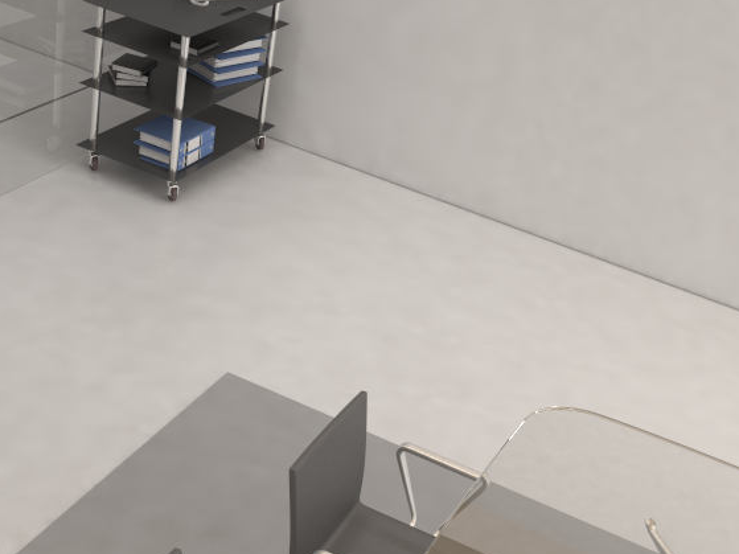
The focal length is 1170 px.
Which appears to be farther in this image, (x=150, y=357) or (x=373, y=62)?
(x=373, y=62)

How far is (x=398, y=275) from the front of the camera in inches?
217

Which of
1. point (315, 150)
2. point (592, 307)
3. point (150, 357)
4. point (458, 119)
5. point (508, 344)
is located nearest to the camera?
point (150, 357)

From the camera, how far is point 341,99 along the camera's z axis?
20.8 feet

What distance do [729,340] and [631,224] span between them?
781 millimetres

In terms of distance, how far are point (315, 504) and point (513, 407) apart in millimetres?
1809

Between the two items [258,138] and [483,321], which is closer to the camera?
[483,321]

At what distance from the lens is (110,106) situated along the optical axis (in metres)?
6.07

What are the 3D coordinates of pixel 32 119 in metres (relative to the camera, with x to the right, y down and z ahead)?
(-1.56, -0.73, 5.52)

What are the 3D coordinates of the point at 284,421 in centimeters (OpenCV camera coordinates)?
(-32, 54, 439)

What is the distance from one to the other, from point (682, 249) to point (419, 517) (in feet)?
8.07

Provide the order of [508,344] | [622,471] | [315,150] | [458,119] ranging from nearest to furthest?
[622,471], [508,344], [458,119], [315,150]

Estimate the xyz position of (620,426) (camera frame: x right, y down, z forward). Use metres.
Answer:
(0.75, 0.45, 3.46)

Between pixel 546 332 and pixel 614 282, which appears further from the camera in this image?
pixel 614 282

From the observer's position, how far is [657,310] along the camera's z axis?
567 centimetres

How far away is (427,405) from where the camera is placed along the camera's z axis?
4642 millimetres

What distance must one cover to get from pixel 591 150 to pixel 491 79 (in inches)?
24.3

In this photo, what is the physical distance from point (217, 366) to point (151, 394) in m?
0.32

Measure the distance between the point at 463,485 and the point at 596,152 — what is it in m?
2.25

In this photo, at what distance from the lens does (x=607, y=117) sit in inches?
226

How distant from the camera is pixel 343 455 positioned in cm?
319

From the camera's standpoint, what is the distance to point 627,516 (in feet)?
10.2

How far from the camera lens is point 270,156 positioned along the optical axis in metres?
6.41
